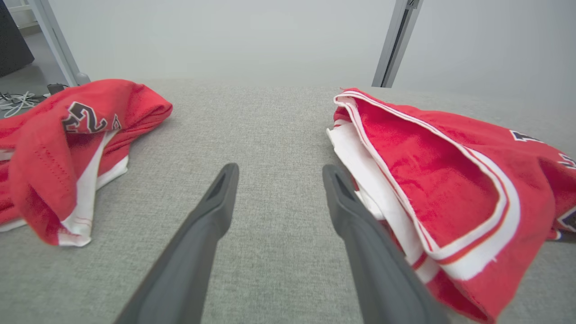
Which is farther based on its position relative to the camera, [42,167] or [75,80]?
[75,80]

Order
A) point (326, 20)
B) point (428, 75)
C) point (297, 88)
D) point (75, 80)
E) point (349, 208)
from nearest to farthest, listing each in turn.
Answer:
point (349, 208) → point (297, 88) → point (326, 20) → point (428, 75) → point (75, 80)

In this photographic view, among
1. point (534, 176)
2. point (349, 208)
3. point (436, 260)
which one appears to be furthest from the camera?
point (534, 176)

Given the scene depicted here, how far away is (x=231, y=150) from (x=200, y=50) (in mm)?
589

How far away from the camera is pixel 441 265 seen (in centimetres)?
10.9

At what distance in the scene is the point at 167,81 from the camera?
383 mm

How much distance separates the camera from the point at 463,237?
11.3 centimetres

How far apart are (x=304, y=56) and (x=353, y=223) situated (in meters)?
0.667

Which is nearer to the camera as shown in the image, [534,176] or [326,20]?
[534,176]

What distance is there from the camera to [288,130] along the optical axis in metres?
0.257

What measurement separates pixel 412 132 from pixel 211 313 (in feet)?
0.651

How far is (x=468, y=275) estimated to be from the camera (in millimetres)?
104

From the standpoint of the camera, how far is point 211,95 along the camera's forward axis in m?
0.335

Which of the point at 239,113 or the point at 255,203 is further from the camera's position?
the point at 239,113

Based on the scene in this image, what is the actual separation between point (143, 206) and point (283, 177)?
115 millimetres

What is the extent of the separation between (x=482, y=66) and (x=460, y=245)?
779 millimetres

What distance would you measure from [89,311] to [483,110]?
19.08 inches

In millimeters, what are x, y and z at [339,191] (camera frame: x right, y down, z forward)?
(20, 14, 88)

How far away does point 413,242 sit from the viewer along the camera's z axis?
14.1cm

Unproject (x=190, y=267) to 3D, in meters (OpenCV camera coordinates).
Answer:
(-0.027, 0.031, 0.061)

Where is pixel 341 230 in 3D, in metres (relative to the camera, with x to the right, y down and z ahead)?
(0.020, 0.028, 0.083)

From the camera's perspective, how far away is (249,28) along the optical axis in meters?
0.622

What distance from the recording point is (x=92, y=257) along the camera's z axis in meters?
0.141
